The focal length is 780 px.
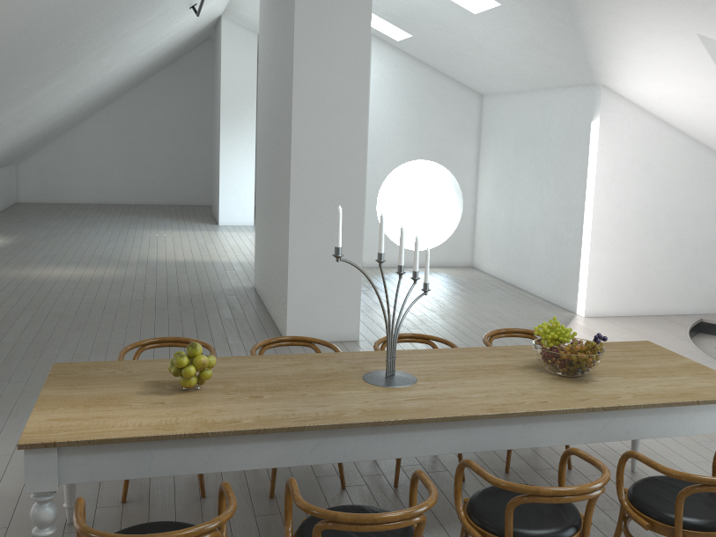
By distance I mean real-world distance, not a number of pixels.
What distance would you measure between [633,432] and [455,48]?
7.07m

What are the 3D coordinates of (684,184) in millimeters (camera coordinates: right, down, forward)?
(3776, -971, 8860)

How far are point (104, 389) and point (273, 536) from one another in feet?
3.64

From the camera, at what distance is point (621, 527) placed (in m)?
3.51

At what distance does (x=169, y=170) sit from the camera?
1943 centimetres

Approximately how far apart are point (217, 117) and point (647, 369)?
13.4m

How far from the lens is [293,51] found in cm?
690

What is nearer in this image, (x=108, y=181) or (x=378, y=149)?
(x=378, y=149)

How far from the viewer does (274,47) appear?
8.09 metres

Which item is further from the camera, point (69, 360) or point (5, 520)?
point (69, 360)

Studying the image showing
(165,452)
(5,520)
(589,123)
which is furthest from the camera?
(589,123)

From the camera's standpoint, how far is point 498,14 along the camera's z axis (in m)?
7.72

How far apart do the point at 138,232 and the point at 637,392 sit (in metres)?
12.0

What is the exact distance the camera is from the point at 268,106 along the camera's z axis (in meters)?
8.57

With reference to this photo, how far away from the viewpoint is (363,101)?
23.4 ft

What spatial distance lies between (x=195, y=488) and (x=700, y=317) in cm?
679

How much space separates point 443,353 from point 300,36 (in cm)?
377

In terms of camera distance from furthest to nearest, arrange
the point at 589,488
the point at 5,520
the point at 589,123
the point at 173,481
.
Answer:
the point at 589,123, the point at 173,481, the point at 5,520, the point at 589,488

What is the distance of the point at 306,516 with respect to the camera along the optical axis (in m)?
4.09

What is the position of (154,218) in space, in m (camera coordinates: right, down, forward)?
(-4.28, -1.05, 16.60)

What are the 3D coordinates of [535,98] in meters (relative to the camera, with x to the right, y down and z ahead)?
(2.29, -2.20, 9.91)

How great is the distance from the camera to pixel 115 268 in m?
10.8

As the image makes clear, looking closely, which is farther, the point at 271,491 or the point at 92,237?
the point at 92,237
